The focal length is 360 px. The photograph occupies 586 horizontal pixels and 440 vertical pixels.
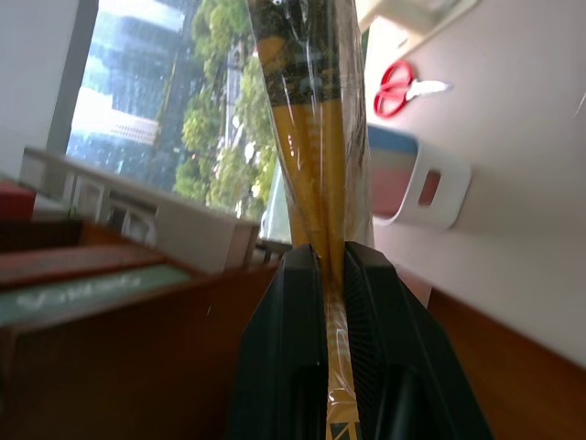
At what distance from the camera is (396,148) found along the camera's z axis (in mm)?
362

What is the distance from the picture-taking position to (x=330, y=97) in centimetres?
9.2

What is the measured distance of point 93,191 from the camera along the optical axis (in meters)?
0.291

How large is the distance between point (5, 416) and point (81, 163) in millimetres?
245

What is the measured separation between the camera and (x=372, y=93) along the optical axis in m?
0.579

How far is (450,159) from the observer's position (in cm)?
38.7

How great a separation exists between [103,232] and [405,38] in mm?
473

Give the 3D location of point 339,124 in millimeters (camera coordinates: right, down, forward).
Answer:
(12, -25, 93)

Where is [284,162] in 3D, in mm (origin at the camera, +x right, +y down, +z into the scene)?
(-3, -16, 96)

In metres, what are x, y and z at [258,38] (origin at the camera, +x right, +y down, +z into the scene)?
(-0.009, -0.048, 0.093)

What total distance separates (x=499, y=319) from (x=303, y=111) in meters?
0.319

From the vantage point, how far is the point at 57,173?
30.8 cm

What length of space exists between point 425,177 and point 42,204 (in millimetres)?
348

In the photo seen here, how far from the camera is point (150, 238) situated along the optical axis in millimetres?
266

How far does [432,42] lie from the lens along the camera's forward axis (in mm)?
475

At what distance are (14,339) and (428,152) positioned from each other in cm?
36.3

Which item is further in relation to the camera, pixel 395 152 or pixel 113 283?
pixel 395 152

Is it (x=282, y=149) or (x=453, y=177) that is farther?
(x=453, y=177)

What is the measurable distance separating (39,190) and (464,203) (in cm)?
41.4

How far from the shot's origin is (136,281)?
0.615 ft

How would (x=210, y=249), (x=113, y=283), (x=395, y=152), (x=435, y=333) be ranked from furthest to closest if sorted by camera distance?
(x=395, y=152)
(x=210, y=249)
(x=113, y=283)
(x=435, y=333)

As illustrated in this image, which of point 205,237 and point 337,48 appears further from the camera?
point 205,237

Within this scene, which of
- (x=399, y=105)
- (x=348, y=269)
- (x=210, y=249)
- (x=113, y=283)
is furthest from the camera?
(x=399, y=105)
